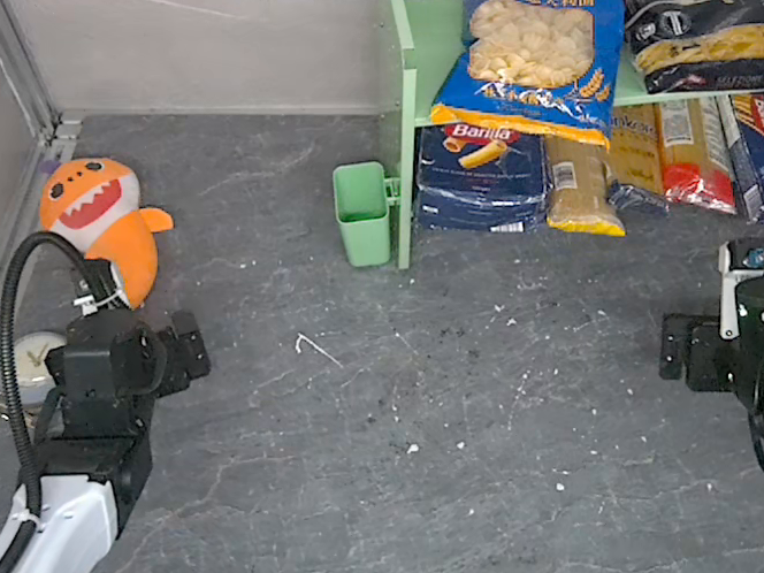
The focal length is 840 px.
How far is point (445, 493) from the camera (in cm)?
88.2
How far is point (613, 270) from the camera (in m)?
1.06
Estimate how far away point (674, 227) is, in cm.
110.4
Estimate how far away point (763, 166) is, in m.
0.95
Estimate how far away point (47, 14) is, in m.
1.13
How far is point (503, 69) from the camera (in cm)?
80.7
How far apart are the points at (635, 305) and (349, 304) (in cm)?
35.1
